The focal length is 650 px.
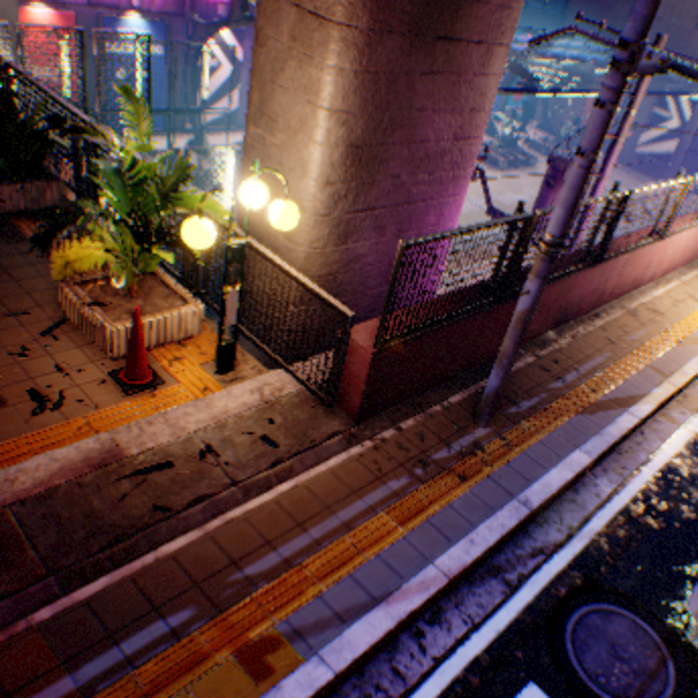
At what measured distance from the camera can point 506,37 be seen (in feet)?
26.3

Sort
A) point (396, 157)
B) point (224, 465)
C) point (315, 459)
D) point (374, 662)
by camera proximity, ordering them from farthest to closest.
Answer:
1. point (396, 157)
2. point (315, 459)
3. point (224, 465)
4. point (374, 662)

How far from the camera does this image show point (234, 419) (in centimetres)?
661

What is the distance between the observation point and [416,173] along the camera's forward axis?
823 centimetres

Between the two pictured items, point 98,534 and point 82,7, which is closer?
point 98,534

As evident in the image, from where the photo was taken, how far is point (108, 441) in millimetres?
6060

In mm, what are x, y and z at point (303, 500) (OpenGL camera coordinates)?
(-396, -1439, -6162)

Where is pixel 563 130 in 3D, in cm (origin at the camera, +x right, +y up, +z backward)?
(1420, 1422, -4184)

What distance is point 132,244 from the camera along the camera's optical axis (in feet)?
24.7

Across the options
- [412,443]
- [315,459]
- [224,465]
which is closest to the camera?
[224,465]

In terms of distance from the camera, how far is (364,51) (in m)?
6.68

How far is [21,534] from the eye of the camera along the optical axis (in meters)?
5.22

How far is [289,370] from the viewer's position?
728 centimetres

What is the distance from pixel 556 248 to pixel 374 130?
2519mm

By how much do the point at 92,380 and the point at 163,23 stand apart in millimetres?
25096

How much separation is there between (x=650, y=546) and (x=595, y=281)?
15.3 feet

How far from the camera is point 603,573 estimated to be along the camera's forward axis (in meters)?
6.26

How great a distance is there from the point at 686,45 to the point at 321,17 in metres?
43.4

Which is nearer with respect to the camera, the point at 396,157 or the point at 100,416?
the point at 100,416

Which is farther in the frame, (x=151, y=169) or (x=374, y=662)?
(x=151, y=169)

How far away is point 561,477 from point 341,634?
3.24 meters

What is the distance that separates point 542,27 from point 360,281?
143ft

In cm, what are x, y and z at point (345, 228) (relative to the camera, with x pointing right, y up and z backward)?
(1, 142, -789)
